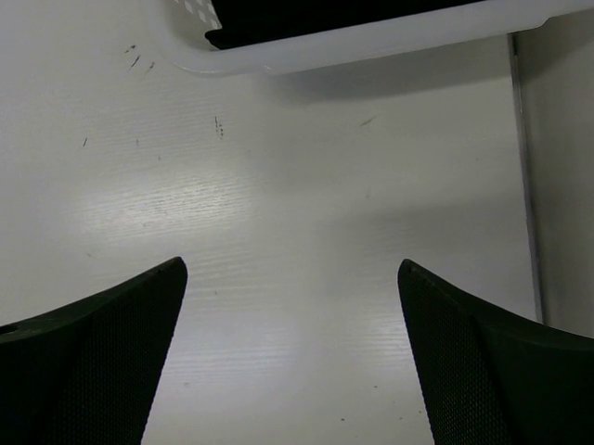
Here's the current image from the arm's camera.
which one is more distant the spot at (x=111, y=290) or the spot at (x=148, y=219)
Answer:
spot at (x=148, y=219)
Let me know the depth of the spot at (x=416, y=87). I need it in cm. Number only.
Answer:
28.2
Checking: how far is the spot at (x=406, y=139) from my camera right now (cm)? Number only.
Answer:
28.6
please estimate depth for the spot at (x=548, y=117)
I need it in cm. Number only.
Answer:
27.8
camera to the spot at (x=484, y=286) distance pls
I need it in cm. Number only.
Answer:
29.1
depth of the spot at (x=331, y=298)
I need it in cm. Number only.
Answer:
30.2
